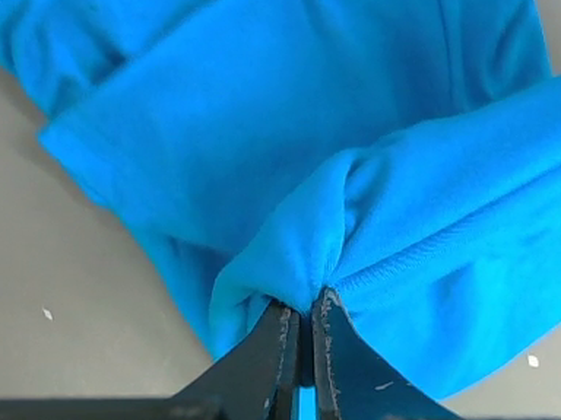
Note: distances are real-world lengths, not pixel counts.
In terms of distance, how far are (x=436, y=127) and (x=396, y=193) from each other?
2.8 centimetres

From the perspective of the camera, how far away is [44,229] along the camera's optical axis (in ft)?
0.739

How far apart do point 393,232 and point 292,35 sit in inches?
4.13

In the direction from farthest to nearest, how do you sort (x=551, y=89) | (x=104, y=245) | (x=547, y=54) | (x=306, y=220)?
(x=547, y=54) → (x=104, y=245) → (x=551, y=89) → (x=306, y=220)

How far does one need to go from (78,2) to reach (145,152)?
0.179ft

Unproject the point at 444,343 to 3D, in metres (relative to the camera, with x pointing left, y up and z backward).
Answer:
(-0.067, -0.054, -0.227)

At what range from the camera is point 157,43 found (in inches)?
8.16

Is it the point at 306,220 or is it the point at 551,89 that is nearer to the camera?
the point at 306,220

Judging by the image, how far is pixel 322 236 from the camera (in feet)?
0.454

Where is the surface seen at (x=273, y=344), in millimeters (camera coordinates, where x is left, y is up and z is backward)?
(1, -24, -102)

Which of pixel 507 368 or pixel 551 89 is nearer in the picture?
pixel 551 89

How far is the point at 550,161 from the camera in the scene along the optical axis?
0.551 ft

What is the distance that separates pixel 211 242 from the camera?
0.726ft

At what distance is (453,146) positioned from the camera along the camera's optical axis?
0.167m

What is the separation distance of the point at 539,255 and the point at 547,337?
11.5 centimetres

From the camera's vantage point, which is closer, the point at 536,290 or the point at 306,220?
the point at 306,220

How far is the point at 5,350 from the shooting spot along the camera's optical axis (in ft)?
0.756

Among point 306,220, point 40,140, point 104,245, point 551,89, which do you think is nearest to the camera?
point 306,220

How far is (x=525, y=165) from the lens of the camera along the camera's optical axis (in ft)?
0.544

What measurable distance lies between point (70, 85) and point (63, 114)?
1.1 centimetres

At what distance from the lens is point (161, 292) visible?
24.5 centimetres

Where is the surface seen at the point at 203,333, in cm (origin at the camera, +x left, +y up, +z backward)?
(3.2, -5.2, -23.9)

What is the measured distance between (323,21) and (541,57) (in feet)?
0.367
